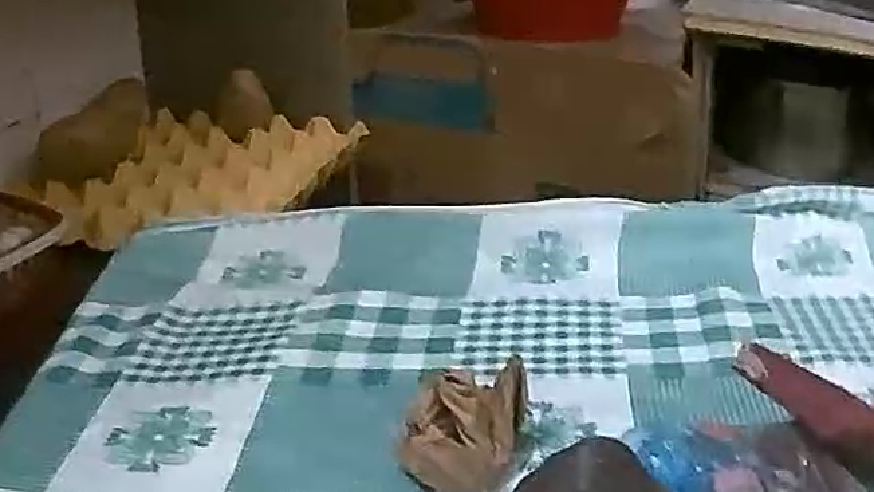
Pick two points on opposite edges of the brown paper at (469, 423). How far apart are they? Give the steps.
True size ≈ 4.2 cm
Edge pixels: (408, 409), (519, 436)
Size in the image = √((519 − 408)² + (436 − 409)²) = 114 px
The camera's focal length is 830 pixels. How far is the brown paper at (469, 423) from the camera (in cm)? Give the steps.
Distance = focal length × true size ÷ size in the image = 830 × 4.2 ÷ 114 = 30.6 cm
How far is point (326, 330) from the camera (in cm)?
40.0
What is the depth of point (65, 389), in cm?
35.8
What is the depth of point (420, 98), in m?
0.819
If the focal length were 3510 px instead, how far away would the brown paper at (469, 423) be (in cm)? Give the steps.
Distance = focal length × true size ÷ size in the image = 3510 × 4.2 ÷ 114 = 129.3 cm
